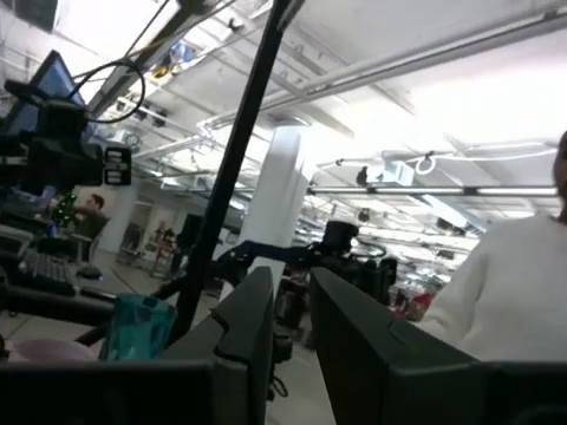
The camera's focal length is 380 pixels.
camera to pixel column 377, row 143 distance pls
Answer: 486.5 centimetres
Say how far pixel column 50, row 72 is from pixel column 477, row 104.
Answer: 366.9 centimetres
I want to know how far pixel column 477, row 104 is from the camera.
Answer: 364.6 centimetres
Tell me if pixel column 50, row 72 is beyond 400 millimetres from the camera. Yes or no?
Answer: yes
